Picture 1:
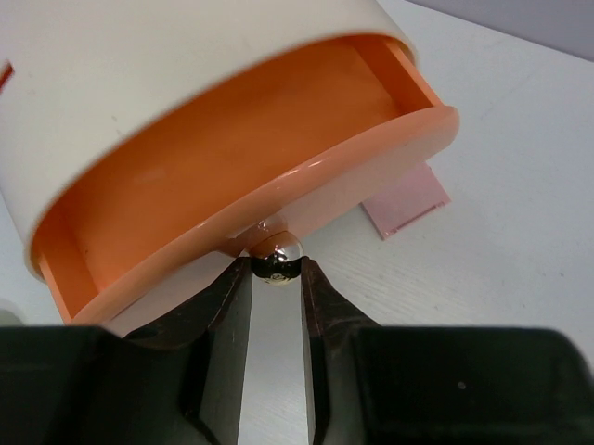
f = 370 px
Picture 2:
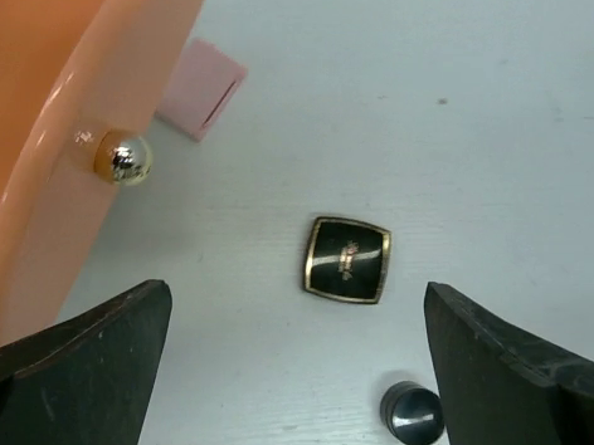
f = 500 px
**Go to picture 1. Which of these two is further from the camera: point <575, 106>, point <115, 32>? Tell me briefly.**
Point <575, 106>.

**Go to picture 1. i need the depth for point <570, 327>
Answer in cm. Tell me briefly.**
It's about 32.3 cm away.

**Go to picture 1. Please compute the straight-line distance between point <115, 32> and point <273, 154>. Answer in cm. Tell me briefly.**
My estimate is 7.9 cm.

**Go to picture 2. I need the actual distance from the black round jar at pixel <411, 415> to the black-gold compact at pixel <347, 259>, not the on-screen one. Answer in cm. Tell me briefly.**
About 12.9 cm.

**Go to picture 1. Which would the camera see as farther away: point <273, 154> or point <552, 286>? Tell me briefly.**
Probably point <552, 286>.

